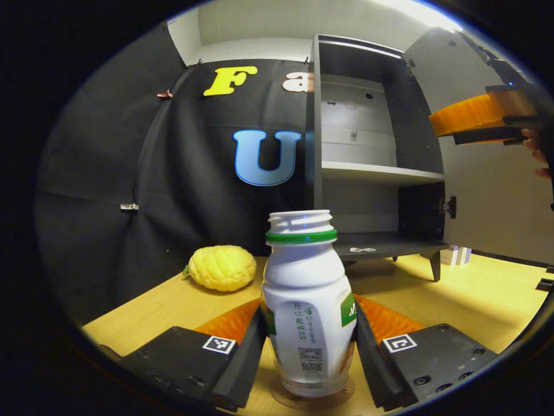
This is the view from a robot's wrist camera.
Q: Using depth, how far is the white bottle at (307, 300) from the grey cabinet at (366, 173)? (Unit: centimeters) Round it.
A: 38 centimeters.
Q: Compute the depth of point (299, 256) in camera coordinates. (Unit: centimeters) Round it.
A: 9 centimeters.
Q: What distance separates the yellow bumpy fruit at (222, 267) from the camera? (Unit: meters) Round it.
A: 0.42 meters.
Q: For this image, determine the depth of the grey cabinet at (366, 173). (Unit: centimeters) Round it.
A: 38 centimeters.
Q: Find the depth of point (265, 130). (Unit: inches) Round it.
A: 32 inches.
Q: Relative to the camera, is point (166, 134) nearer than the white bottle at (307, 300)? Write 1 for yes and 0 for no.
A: 0
